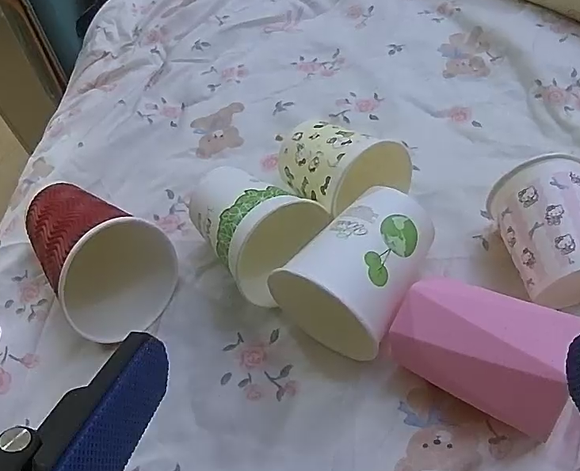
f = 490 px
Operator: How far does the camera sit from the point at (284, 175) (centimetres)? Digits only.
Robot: 33.7
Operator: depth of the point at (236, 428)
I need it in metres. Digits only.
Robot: 0.268
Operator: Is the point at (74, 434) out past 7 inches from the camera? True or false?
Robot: False
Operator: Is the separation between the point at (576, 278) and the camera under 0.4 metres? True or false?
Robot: True
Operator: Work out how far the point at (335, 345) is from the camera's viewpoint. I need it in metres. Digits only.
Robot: 0.278
